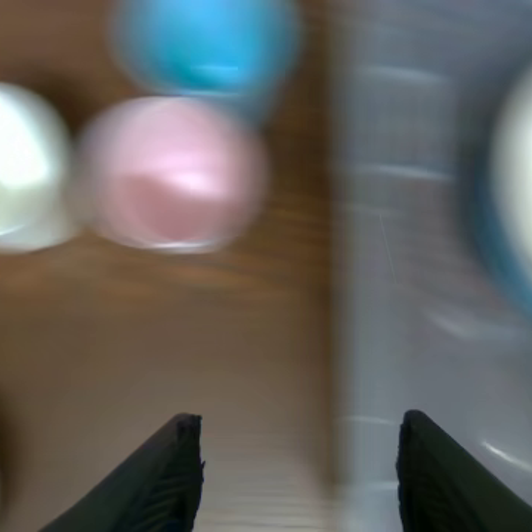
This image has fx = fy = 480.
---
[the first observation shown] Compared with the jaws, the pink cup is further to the left in the image.
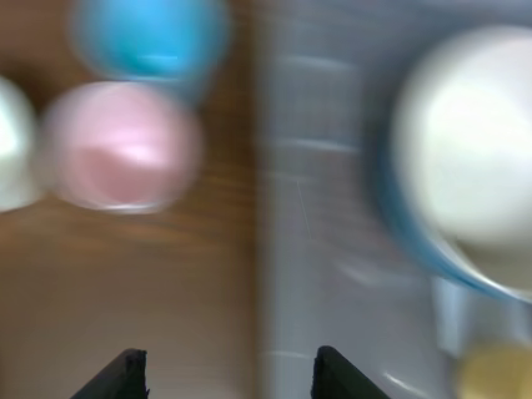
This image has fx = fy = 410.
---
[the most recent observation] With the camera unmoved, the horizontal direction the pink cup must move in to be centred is right.
